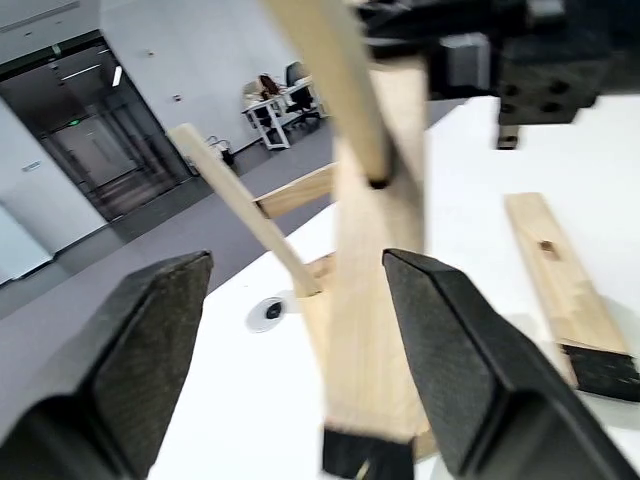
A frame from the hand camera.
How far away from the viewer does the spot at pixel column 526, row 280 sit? 0.306 metres
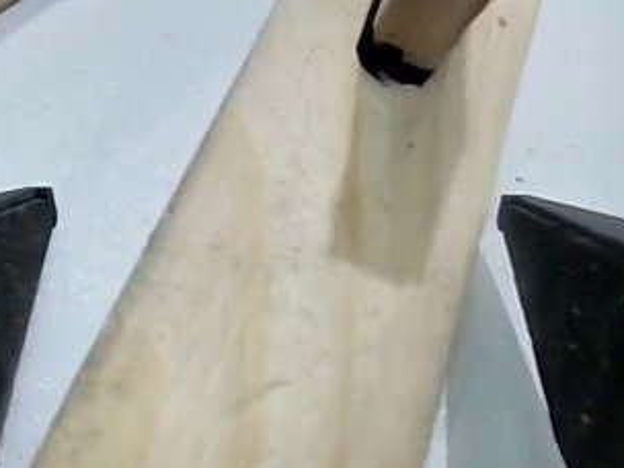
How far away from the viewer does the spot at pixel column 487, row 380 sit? 0.107 metres
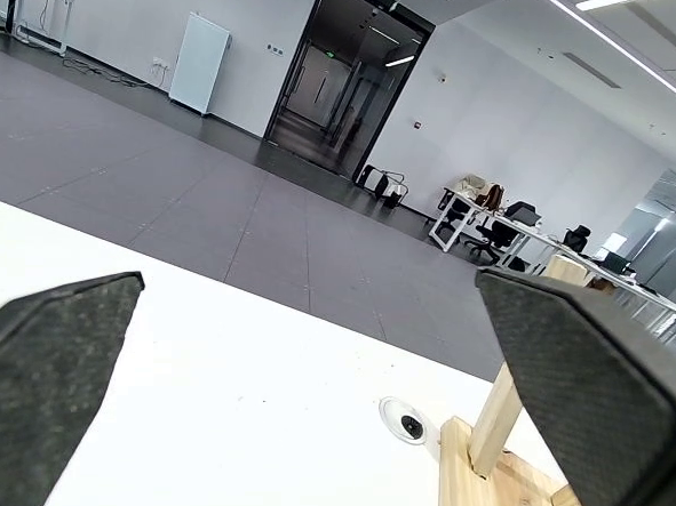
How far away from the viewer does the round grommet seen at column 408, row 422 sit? 0.382 metres
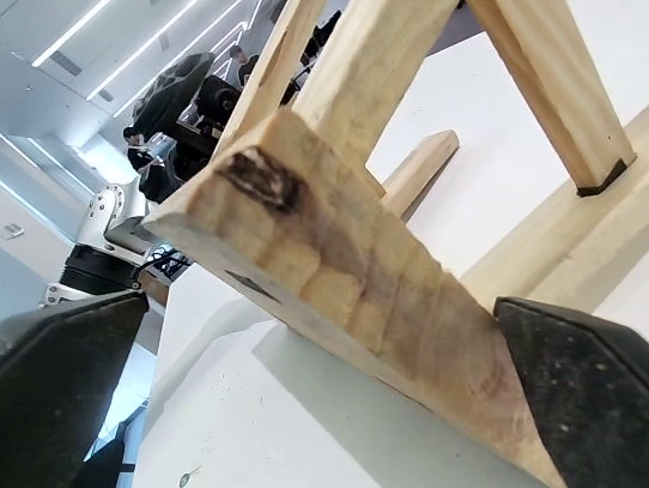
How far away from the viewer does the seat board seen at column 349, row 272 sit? 0.083 metres
